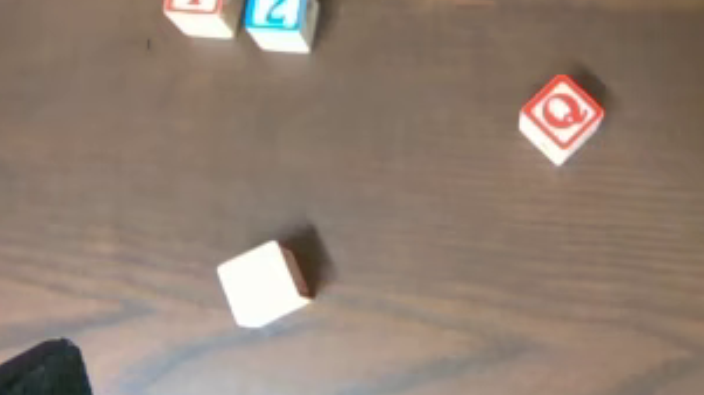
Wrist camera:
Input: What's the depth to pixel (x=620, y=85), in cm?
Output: 38.8
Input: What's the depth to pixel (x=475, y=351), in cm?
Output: 37.7
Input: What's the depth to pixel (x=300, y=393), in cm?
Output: 38.9
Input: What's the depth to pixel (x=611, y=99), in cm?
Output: 38.7
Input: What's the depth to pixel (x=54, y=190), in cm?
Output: 43.3
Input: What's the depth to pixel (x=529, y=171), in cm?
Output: 38.8
